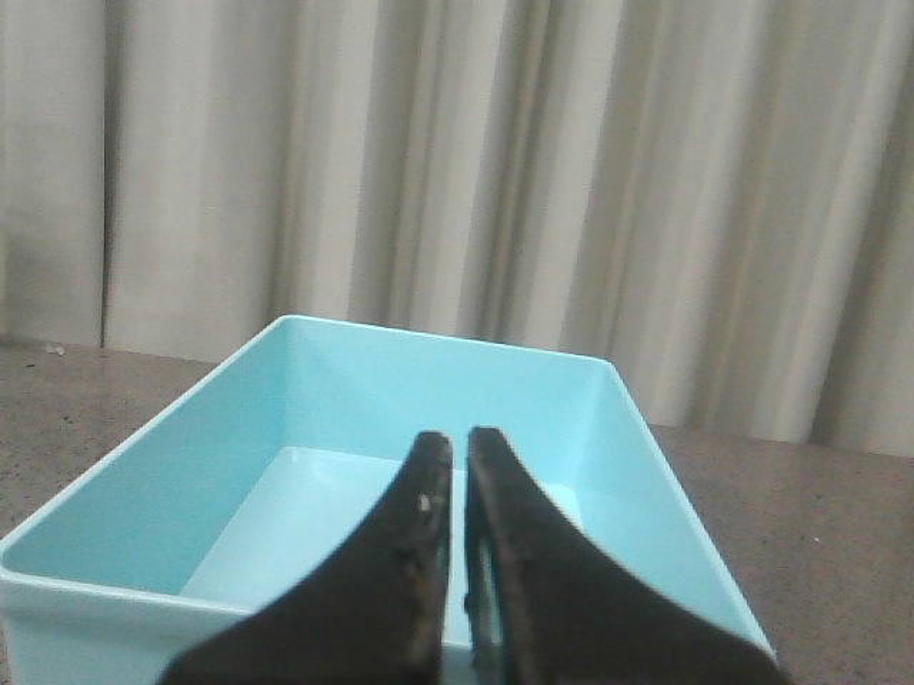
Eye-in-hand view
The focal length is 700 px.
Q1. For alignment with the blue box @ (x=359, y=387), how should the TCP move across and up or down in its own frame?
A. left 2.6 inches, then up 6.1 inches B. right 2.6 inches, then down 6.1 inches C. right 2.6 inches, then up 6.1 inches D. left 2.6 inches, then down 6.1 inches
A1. D.

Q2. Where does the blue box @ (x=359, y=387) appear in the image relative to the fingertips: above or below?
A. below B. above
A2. B.

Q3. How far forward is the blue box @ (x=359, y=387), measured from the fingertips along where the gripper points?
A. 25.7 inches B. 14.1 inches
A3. B.

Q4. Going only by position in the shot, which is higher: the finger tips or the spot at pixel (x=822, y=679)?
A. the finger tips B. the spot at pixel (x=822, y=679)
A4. A.

